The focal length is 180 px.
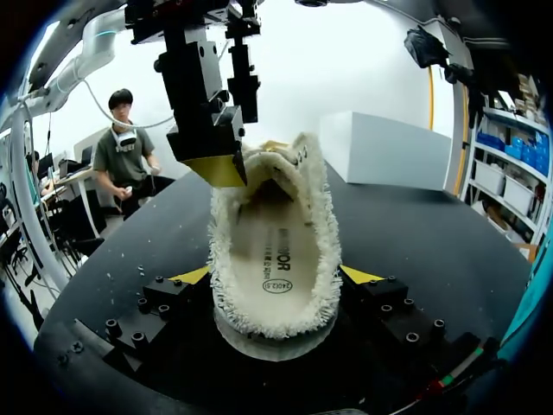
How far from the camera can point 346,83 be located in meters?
1.246

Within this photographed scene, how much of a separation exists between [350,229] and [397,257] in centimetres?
6.4

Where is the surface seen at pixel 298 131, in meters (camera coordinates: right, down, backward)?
(0.181, -0.623, -1.464)

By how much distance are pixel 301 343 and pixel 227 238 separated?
0.211 feet

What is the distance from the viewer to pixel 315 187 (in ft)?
0.366

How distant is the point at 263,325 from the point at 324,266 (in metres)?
0.039

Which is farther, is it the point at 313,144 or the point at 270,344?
the point at 313,144

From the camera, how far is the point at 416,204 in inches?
9.91

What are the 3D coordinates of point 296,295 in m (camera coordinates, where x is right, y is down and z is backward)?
(0.011, 0.049, -0.090)

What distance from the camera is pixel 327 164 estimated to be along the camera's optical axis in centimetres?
48.9

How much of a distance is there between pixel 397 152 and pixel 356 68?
4.835ft

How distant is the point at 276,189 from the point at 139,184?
4.381 ft

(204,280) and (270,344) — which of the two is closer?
(270,344)

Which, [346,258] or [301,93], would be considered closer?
[346,258]

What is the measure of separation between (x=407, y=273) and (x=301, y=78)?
1.602 m

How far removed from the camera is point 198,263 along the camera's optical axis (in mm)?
142

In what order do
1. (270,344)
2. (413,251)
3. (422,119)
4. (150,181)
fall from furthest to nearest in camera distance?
(422,119), (150,181), (413,251), (270,344)

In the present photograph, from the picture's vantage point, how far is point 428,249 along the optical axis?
14.7 centimetres

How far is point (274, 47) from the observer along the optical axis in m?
1.132

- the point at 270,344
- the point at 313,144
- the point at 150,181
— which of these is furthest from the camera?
the point at 150,181

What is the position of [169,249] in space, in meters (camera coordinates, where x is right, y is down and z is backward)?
(-0.107, 0.044, -0.156)

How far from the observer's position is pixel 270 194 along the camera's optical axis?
16.0 cm

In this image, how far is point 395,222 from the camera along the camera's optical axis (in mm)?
203
